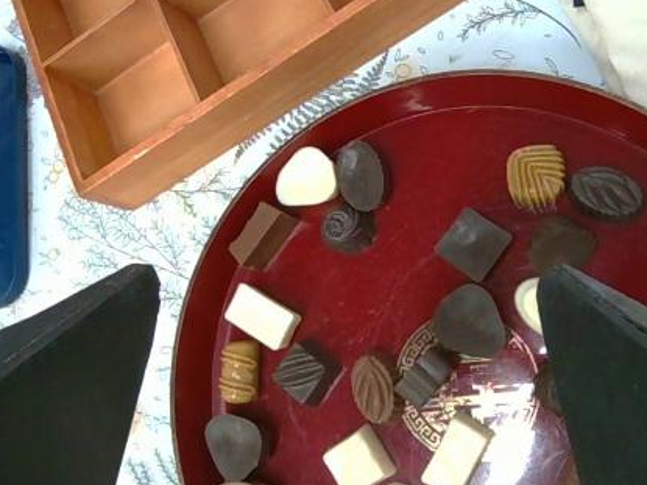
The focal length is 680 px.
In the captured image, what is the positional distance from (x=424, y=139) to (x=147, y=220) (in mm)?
178

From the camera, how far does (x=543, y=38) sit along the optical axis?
1.098 feet

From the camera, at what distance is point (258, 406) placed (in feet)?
1.19

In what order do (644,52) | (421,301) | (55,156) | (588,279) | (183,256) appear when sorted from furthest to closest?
1. (55,156)
2. (183,256)
3. (421,301)
4. (644,52)
5. (588,279)

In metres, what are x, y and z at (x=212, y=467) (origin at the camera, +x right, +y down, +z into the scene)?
(-0.057, 0.116, 0.359)

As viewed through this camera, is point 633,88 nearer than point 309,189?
Yes

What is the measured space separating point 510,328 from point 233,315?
0.468 ft

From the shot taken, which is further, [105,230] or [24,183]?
[24,183]

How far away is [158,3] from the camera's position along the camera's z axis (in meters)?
0.37

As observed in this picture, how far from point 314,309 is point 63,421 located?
10.06 inches

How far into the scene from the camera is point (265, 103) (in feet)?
1.21

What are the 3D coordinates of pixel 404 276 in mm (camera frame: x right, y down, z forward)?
(41, 17, 341)

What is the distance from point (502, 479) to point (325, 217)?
151mm

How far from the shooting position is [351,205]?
1.125ft

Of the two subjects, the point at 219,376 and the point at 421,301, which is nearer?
the point at 421,301

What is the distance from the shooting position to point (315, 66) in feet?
1.17

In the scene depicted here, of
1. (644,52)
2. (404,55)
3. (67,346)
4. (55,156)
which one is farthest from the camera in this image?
(55,156)

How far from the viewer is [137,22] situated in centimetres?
39.8

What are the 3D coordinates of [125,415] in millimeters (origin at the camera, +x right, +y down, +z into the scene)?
(-38, 33, 133)

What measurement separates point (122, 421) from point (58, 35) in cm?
37.2

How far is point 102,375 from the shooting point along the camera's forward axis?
0.396 feet

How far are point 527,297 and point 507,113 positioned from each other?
92 mm

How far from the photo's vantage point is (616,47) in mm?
301
